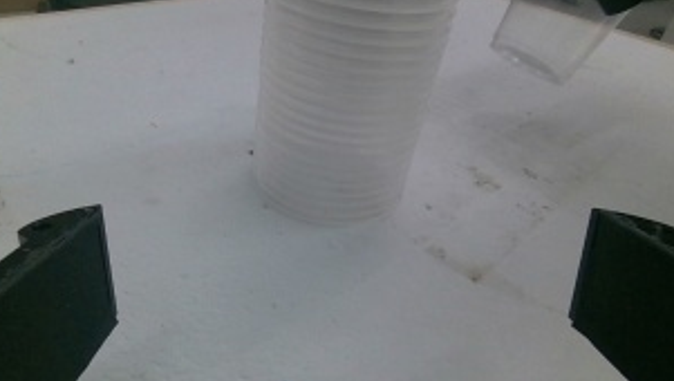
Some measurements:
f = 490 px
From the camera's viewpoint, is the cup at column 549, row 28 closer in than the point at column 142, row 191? nope
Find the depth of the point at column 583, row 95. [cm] 38.5
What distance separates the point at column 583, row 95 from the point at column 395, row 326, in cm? 30.0
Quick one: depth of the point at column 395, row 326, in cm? 16.3
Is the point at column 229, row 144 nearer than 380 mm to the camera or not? yep
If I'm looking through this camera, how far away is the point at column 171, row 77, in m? 0.302
